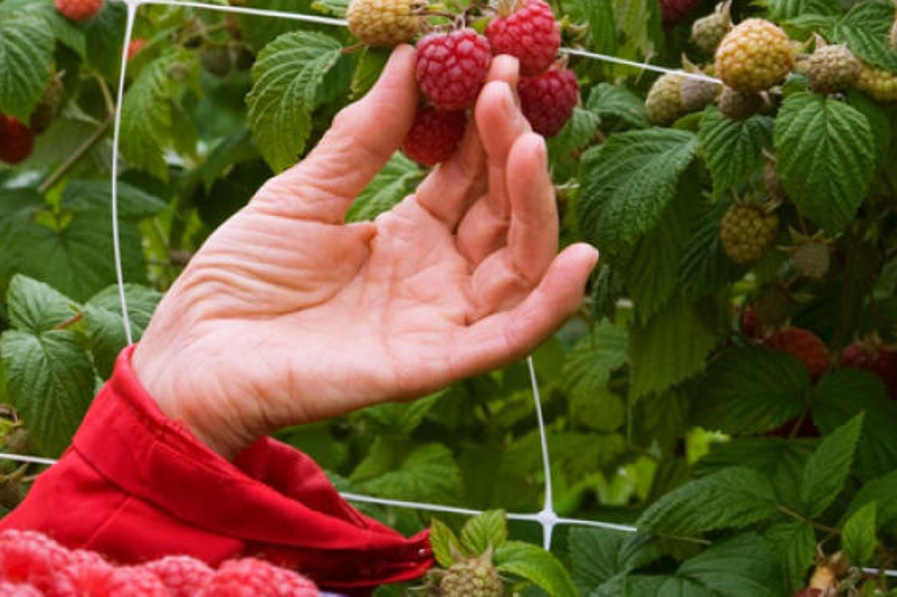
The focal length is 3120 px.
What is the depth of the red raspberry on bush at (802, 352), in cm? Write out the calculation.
Opposite edges: (771, 330), (828, 370)
Real size ≈ 2.0 cm
Apparent size = √((828 - 771)² + (370 - 330)²) = 70 px
Distance from the camera = focal length × real size / apparent size = 3120 × 2.0 / 70 = 89.1 cm
